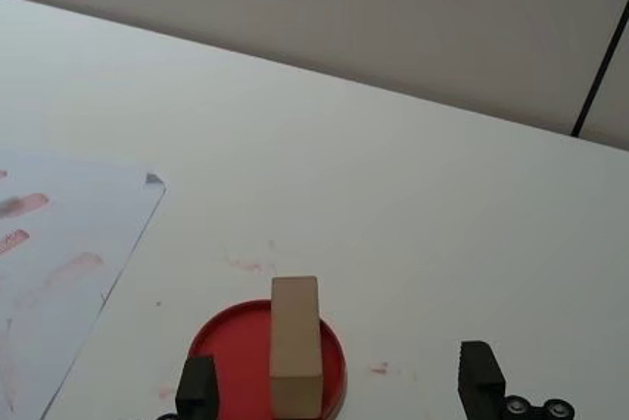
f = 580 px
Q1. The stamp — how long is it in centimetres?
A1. 5.6 cm

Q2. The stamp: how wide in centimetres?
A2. 1.8 cm

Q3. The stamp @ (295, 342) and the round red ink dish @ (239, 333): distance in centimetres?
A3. 5.1 cm

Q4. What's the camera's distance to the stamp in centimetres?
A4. 21.7 cm

